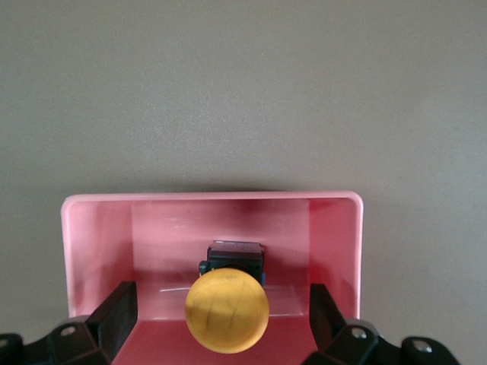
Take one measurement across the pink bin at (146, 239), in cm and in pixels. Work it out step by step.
Real size ~ 14.6 cm
Opposite edges: (67, 278), (359, 278)
Apparent size = 359 - 67 = 292 px
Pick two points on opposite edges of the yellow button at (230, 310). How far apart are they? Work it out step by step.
Real size ~ 3.7 cm
Opposite edges: (186, 310), (268, 310)
Apparent size = 268 - 186 = 82 px
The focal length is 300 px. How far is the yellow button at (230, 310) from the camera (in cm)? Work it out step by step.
Distance from the camera = focal length * real size / apparent size = 300 * 3.7 / 82 = 13.5 cm
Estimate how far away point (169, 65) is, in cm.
20.2
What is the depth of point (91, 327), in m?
0.11
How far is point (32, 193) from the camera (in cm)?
20.5
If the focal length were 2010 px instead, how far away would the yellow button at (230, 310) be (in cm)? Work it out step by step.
Distance from the camera = focal length * real size / apparent size = 2010 * 3.7 / 82 = 90.7 cm
